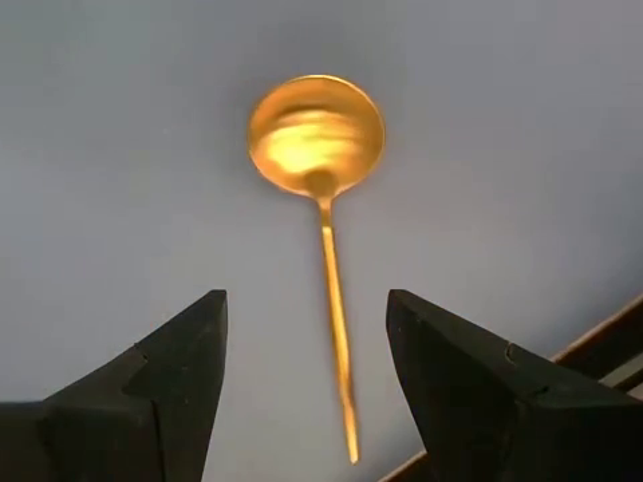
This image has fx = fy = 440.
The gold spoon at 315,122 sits 7 cm from the gripper's fingertips.
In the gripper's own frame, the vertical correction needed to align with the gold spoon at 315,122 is 4 cm up.
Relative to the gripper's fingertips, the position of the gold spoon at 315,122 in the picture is higher.
